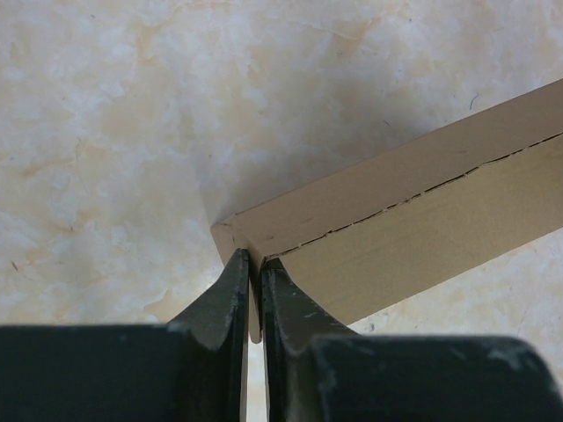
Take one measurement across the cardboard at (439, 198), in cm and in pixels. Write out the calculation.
Physical size ~ 7.0 cm
Edges: (415, 140), (469, 268)
Size in pixels = sqrt((469 - 415)**2 + (268 - 140)**2) = 139 px
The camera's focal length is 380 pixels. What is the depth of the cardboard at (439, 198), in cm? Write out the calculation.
Distance = focal length * physical size / size in pixels = 380 * 7.0 / 139 = 19.1 cm
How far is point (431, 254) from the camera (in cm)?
18.6
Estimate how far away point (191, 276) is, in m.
0.349
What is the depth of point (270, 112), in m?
0.363
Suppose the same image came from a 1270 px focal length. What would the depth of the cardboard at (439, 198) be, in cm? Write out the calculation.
Distance = focal length * physical size / size in pixels = 1270 * 7.0 / 139 = 64.0 cm
